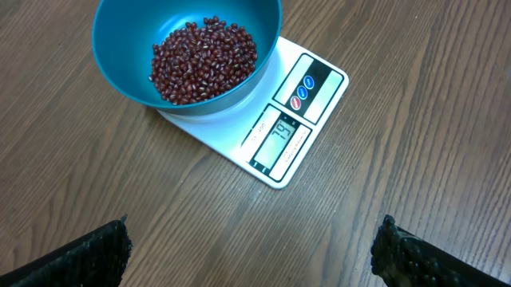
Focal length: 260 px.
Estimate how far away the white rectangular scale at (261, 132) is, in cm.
29.7
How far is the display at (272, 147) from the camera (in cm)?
27.6
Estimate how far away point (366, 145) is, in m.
0.284
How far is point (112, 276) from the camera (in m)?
0.086
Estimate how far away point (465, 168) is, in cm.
26.9
